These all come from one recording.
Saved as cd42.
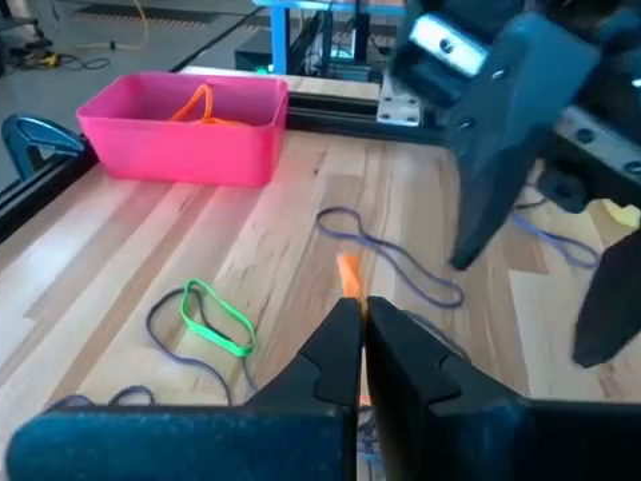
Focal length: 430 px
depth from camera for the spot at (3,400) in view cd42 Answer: roughly 0.247 m
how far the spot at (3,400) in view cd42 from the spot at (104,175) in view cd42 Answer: roughly 0.249 m
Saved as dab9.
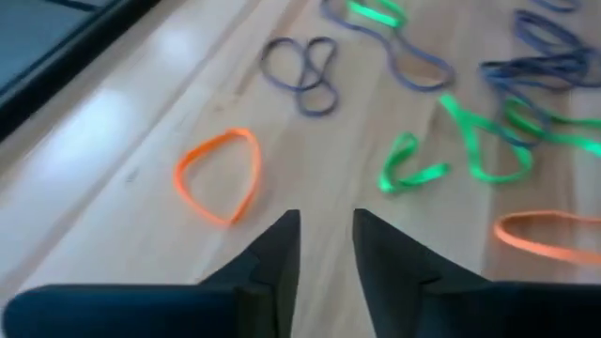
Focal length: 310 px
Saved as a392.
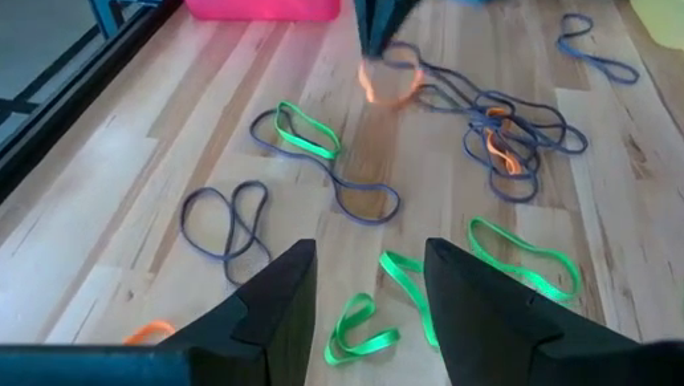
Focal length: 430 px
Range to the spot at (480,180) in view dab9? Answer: roughly 0.181 m
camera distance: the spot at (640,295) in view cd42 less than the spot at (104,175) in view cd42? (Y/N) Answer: Y
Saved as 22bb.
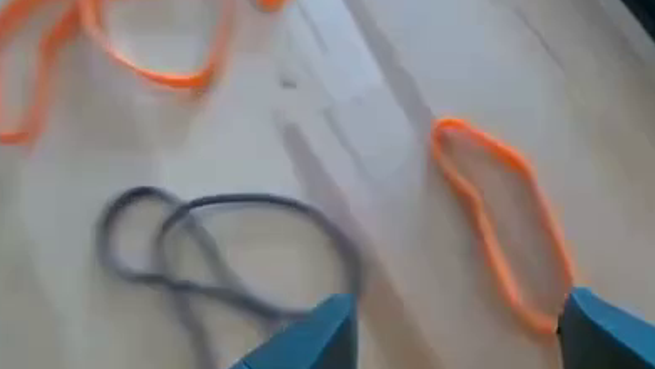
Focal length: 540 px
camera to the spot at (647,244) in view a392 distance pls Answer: roughly 0.276 m
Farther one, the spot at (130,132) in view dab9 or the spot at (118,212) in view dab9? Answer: the spot at (130,132) in view dab9
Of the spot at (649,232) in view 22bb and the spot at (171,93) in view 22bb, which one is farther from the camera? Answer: the spot at (171,93) in view 22bb
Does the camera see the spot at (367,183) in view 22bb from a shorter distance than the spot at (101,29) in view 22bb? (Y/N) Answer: Y
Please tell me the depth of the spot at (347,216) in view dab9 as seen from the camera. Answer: roughly 0.173 m
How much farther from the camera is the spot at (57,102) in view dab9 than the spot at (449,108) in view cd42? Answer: 0.049 m
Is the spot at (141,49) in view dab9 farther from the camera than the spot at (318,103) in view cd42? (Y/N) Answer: N
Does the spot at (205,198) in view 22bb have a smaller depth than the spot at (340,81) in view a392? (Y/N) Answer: Y
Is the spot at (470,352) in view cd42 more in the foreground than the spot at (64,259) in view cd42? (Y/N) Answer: Y
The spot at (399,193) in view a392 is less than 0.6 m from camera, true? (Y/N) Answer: Y
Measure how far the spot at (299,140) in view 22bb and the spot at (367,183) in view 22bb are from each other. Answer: roughly 0.030 m
